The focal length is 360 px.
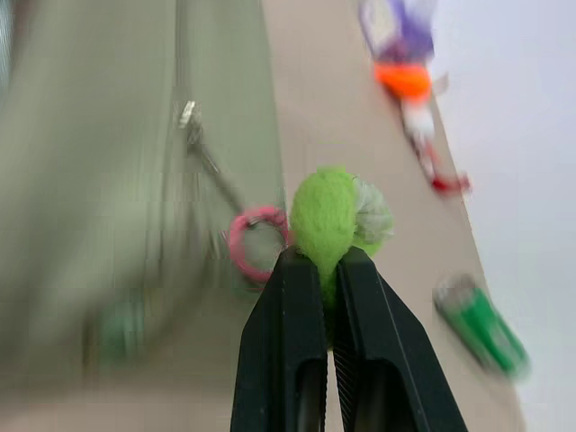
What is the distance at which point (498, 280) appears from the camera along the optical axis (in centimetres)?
50.2

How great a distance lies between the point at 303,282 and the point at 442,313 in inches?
14.54

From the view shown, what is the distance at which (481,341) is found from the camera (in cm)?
38.3

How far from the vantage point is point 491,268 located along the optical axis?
512mm

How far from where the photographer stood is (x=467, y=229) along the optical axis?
544mm

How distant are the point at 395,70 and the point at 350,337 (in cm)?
52.8

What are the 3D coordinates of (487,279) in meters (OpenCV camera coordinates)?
(0.295, 0.092, 0.513)

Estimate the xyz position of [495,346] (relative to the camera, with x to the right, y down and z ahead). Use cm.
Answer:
(23.0, 14.2, 38.4)

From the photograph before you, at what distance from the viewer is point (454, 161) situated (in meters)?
0.57

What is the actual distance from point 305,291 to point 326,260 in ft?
0.04

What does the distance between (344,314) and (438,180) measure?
0.54 m

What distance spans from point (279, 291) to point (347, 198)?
28 mm

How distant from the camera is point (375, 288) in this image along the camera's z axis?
0.234ft

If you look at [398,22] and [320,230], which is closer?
[320,230]

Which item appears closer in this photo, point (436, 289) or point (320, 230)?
point (320, 230)

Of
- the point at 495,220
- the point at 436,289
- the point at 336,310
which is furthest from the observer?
the point at 495,220

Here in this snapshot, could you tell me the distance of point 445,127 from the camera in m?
0.59

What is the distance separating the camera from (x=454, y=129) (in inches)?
22.67

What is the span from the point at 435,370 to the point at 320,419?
2.2 centimetres

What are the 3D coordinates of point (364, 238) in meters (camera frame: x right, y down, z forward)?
(0.022, 0.006, 0.099)

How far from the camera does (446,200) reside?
55.8cm

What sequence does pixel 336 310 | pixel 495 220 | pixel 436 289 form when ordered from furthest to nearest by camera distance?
pixel 495 220
pixel 436 289
pixel 336 310
